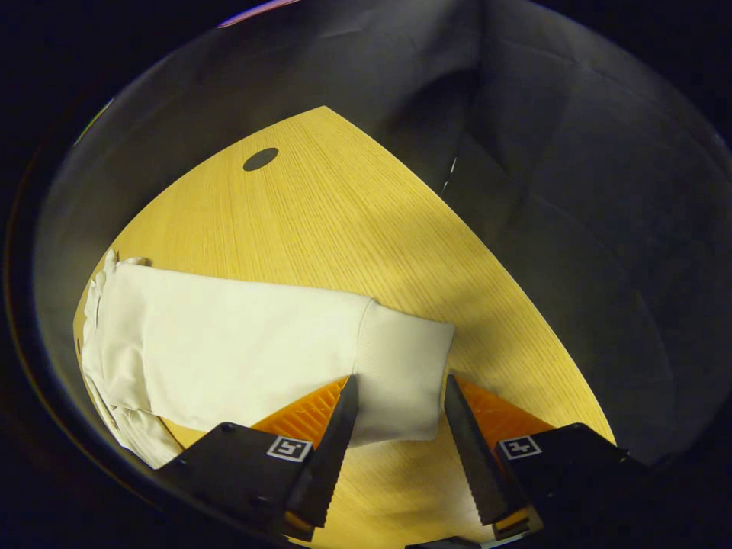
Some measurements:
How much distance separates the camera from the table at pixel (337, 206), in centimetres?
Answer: 21.7 centimetres
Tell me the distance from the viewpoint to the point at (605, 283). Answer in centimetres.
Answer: 29.5 centimetres
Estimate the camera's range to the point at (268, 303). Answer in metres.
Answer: 0.178 metres
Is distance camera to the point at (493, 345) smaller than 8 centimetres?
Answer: nope
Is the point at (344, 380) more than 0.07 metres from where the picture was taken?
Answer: yep
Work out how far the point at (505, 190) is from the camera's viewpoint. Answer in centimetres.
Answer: 47.1 centimetres
